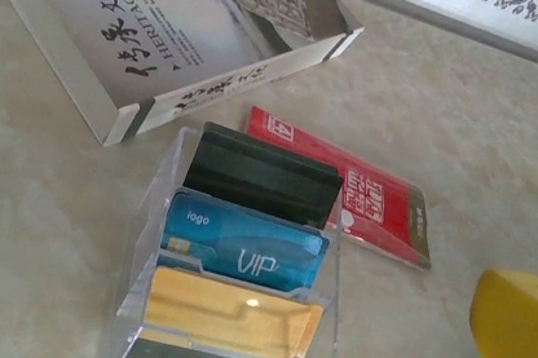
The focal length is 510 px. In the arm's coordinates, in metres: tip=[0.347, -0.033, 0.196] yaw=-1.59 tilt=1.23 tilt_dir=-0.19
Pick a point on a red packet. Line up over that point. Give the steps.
Red packet: at (384, 207)
Spot straight below the gripper: below the image
Gap right in the image ≈ 0.221 m
Gap up in the image ≈ 0.165 m
Image right, in the arm's axes = (cos(yaw), sin(yaw)) = (cos(-1.59), sin(-1.59)) = (-0.019, -1.000)
Image up, in the arm's axes = (-sin(yaw), cos(yaw)) = (1.000, -0.019)
Move = gap right · image right + gap up · image up = 0.221 · (-0.019, -1.000) + 0.165 · (1.000, -0.019) = (0.161, -0.224) m
New position = tip + move = (0.347, -0.033) + (0.161, -0.224) = (0.508, -0.257) m
Distance to move = √(0.161² + (-0.224)²) = 0.276 m
Lined up before the move (within 0.02 m)? 0.276 ≥ 0.02, so no
